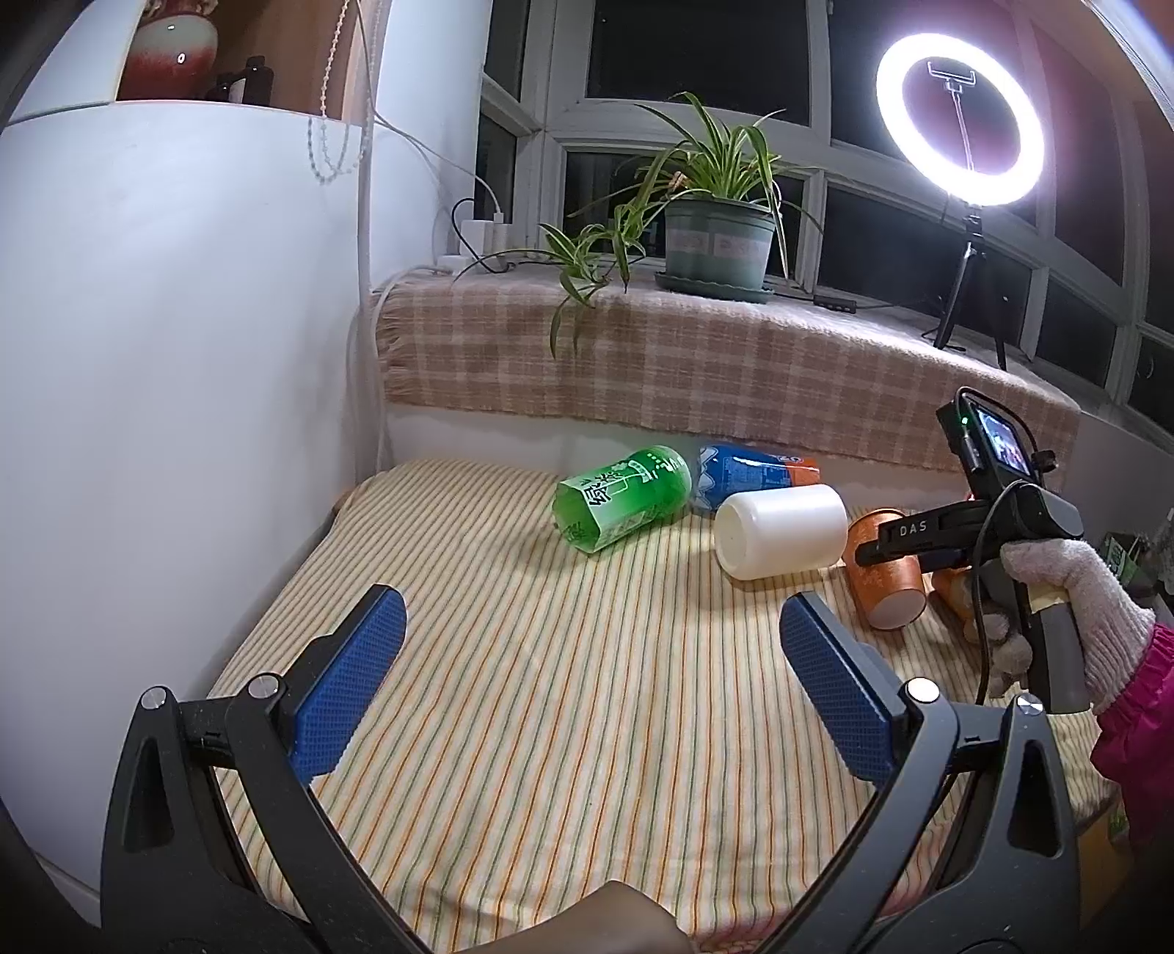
In a horizontally flipped copy of this photo, which side would the copper cup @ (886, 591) be on compared with the green bottle @ (596, 508), right or left?
Answer:
Left.
From the camera's view, which of the two is not the rightmost: the green bottle @ (596, 508) or the copper cup?
Answer:
The green bottle.
